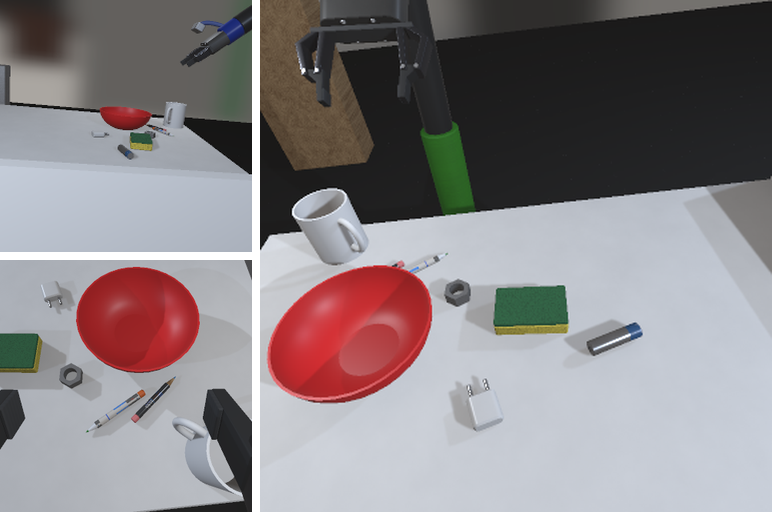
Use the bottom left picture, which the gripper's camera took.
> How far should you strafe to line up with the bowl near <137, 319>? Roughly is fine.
Right 2 centimeters.
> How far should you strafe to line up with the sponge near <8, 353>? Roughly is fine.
Left 18 centimeters.
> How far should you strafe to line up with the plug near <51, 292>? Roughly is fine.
Left 13 centimeters.
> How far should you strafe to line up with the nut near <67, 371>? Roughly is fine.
Left 9 centimeters.
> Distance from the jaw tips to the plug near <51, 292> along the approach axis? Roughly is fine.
33 centimeters.
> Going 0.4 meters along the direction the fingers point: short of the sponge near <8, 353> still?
No.
